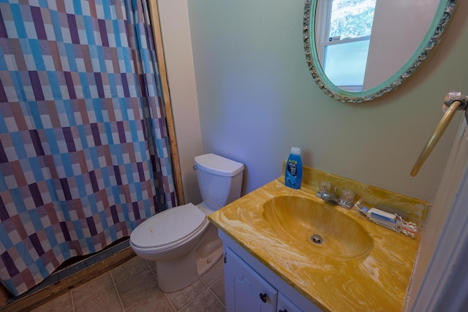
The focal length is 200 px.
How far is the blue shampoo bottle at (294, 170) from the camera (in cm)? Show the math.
Endpoints: (295, 147), (292, 188)
Physical span ≈ 21.3 cm
Apparent span = √((295 - 292)² + (188 - 147)²) = 41 px
Distance from the camera = focal length × physical span / apparent span = 200 × 21.3 / 41 = 103.9 cm
